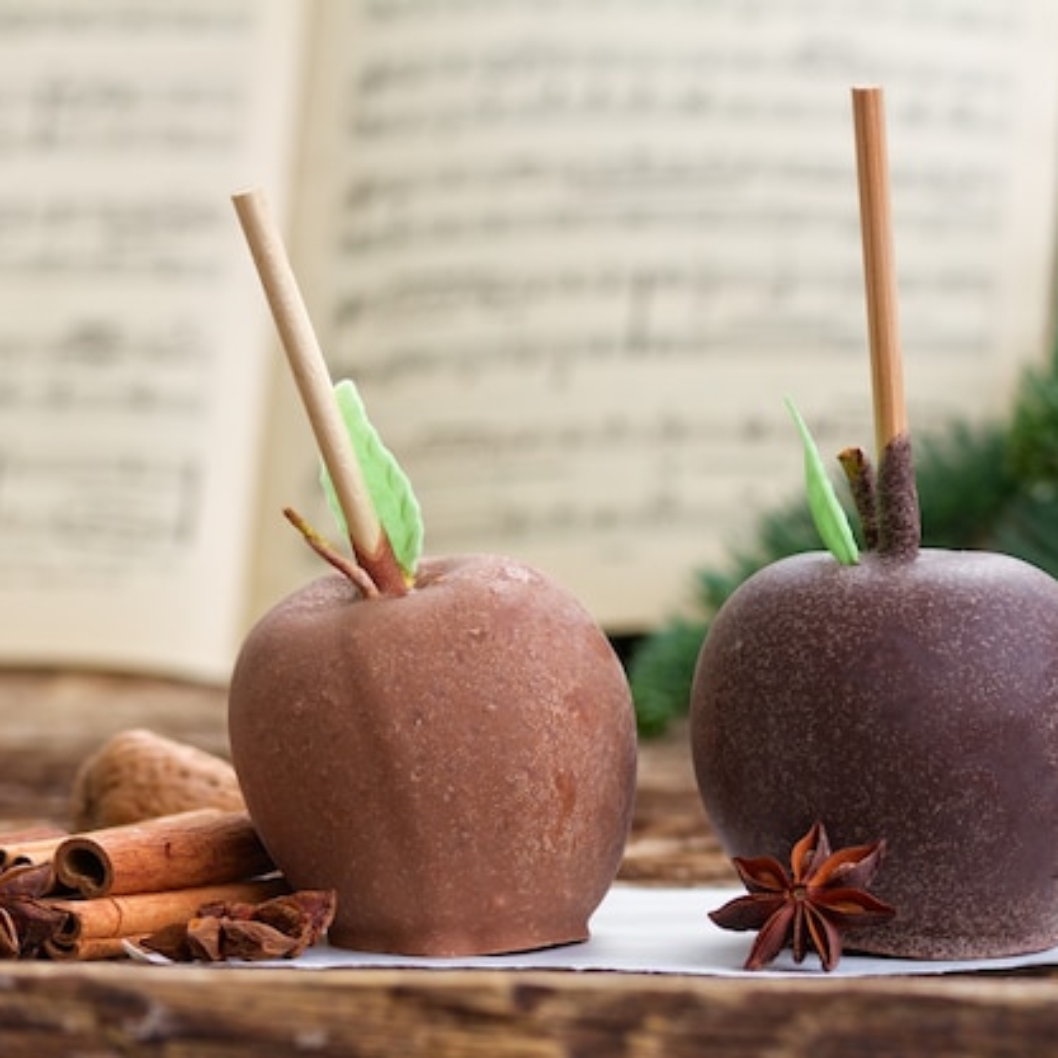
the star anise near (249,929) z distance from camera:
568 mm.
point (554,678) range from camera:
580 mm.
viewer distance to the wooden stick near (318,394):
588 mm.
line length the wooden stick near (318,394) to point (348,716):
60 mm.
estimated 3D distance, the bundle of cinnamon sticks near (90,884) to the cinnamon stick near (145,912):
12 mm.
spatial distance the star anise near (249,929) to point (554,678):
70 mm.
